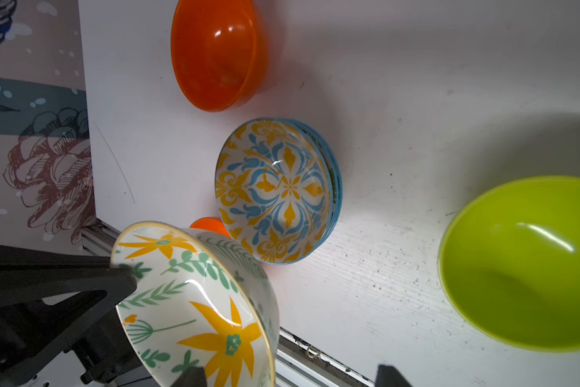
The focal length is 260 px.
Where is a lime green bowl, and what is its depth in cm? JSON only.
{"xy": [550, 264], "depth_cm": 19.9}
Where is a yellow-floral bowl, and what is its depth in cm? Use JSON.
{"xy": [199, 315], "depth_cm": 18.9}
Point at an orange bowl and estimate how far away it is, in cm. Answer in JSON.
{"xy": [219, 45], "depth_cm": 28.5}
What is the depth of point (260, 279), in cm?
13.9
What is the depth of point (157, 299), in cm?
17.6
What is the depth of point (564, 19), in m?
0.177
